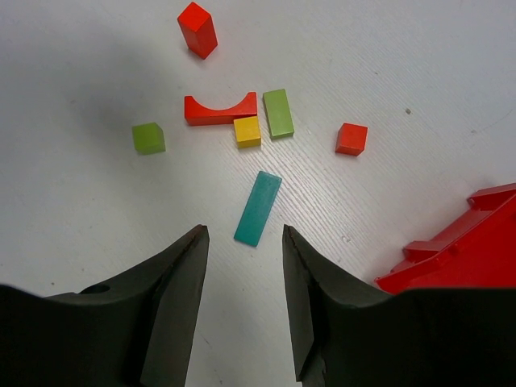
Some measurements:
Between the yellow cube at <247, 133> and the lime-green cube at <147, 135>, the one farther from the gripper's fingertips is the lime-green cube.
Of the orange-red cube at <351, 137> and the teal bar at <266, 187>, the object located closer to the end-effector's fingertips is the teal bar.
The photo shows the lime-green bar at <275, 100>, relative to the lime-green cube at <147, 135>, on the right.
Considering only the image's vertical axis, the way the lime-green bar at <275, 100> lies from the teal bar at <266, 187> is up.
